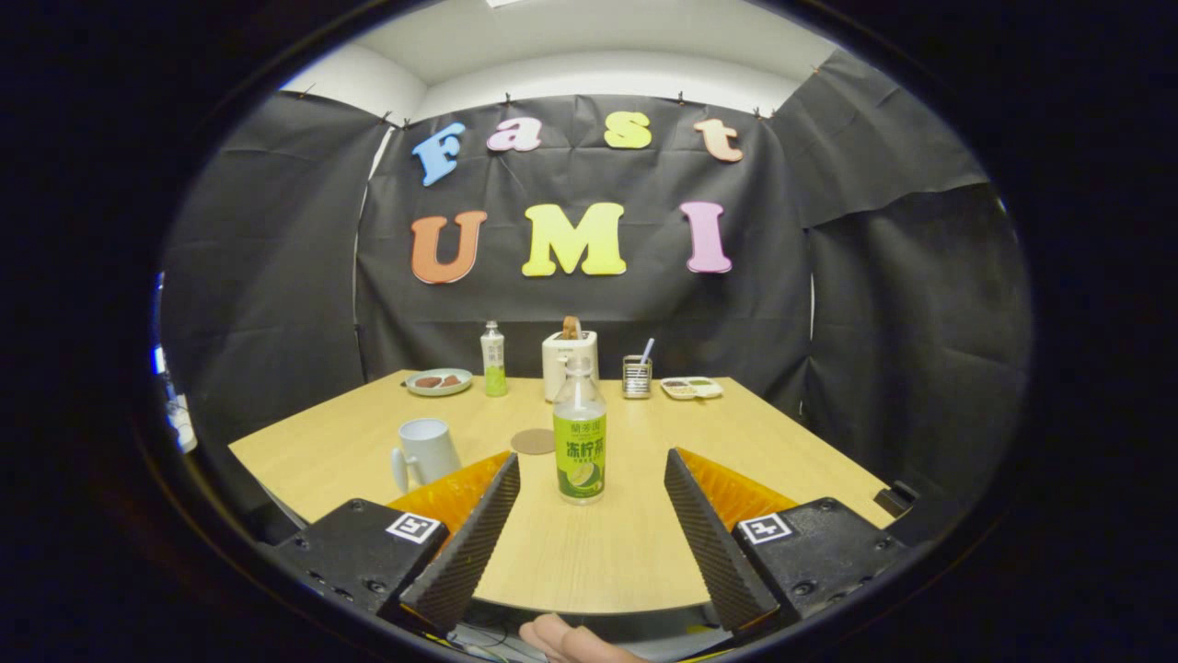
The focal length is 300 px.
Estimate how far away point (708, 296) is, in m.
0.953
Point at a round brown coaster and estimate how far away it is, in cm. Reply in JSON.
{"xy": [534, 440], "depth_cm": 48.7}
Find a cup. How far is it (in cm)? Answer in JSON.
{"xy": [423, 434], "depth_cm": 32.7}
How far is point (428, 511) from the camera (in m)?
0.078
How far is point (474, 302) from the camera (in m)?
0.966
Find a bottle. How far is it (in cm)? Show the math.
Position in the image: (578, 403)
Endpoints: (554, 430), (606, 430)
Size in pixels = 606 - 554 = 52 px
Physical size ~ 5.6 cm
Depth = focal length * physical size / size in pixels = 300 * 5.6 / 52 = 32.3 cm
